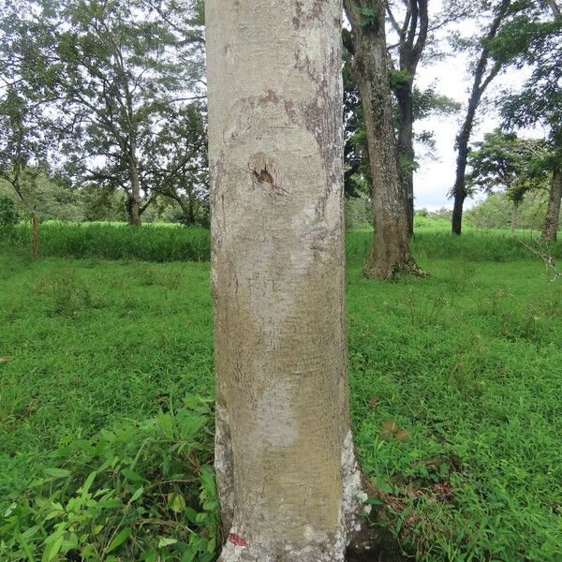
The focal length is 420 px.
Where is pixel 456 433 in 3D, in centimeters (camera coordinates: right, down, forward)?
(88, 77, 212)

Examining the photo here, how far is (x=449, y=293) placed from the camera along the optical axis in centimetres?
511

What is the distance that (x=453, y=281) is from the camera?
5.54 metres

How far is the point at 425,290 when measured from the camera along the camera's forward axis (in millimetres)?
5219

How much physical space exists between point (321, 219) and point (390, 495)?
3.72ft

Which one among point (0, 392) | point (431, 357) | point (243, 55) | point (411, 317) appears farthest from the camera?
point (411, 317)

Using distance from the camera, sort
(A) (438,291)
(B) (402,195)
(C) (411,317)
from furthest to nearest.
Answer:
(B) (402,195), (A) (438,291), (C) (411,317)

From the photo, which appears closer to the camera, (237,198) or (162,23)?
(237,198)

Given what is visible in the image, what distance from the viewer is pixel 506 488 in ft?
5.61

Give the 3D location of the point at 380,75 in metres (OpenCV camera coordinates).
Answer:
(1.39, -2.86, 5.86)

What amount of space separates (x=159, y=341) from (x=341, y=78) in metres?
2.63

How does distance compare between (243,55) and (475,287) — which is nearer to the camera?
(243,55)

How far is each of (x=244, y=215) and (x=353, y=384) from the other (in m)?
1.83

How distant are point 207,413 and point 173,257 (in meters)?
7.19

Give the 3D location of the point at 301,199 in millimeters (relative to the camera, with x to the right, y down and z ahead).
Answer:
(50, -203, 1042)

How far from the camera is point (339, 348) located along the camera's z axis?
3.93 feet

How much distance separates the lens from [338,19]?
3.63 ft

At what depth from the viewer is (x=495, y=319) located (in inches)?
153

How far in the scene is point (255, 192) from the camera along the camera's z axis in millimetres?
1040

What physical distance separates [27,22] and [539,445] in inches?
573

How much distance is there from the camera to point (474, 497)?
160 cm

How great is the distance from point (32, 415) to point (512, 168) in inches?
515

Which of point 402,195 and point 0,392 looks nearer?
point 0,392
